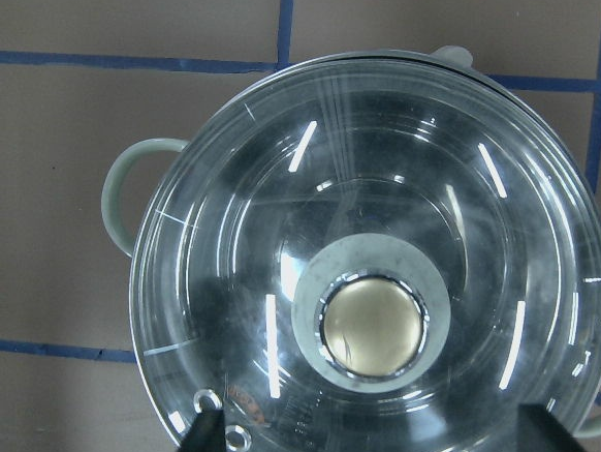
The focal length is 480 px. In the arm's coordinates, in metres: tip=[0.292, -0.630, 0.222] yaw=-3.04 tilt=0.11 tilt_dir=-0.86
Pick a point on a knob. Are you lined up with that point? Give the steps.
Knob: pixel (371, 324)
Going straight down, the gripper lands at: (367, 388)
Error right in the picture ≈ 0.003 m
Error up in the picture ≈ 0.026 m
Picture right, in the arm's axes = (cos(yaw), sin(yaw)) = (cos(-3.04), sin(-3.04)) = (-0.995, -0.101)
Picture up, in the arm's axes = (-sin(yaw), cos(yaw)) = (0.101, -0.995)
Move = error right × picture right + error up × picture up = 0.003 × (-0.995, -0.101) + 0.026 × (0.101, -0.995) = (0.000, -0.026) m
New position = tip + move = (0.292, -0.630) + (0.000, -0.026) = (0.292, -0.656) m
Distance to move = √(0.000² + (-0.026)²) = 0.026 m
Lined up (within 0.02 m)? 0.026 ≥ 0.02, so no
